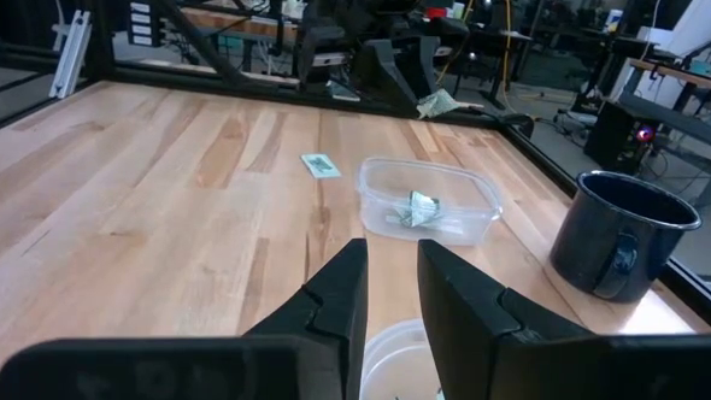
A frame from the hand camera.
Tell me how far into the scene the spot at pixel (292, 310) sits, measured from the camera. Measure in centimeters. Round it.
about 7 cm
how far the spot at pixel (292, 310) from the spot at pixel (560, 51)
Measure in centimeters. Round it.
about 485 cm
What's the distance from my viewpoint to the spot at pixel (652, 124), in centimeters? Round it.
about 293 cm
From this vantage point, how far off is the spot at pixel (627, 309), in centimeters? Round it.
about 35 cm
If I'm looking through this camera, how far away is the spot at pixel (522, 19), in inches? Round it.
about 156 in
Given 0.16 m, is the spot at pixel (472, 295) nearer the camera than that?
yes
